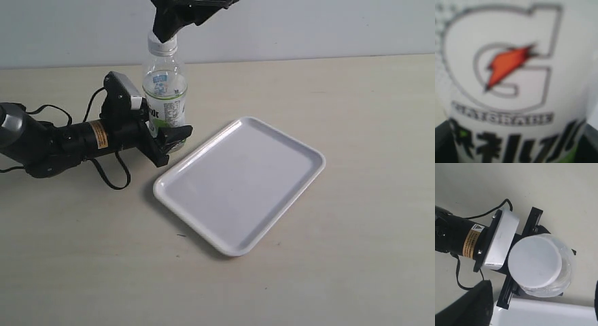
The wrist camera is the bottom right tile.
the cap at (534, 262) axial distance ahead of gripper = 25 mm
gripper line-up move for the cap at (534, 262) = 7 mm left and 9 mm up
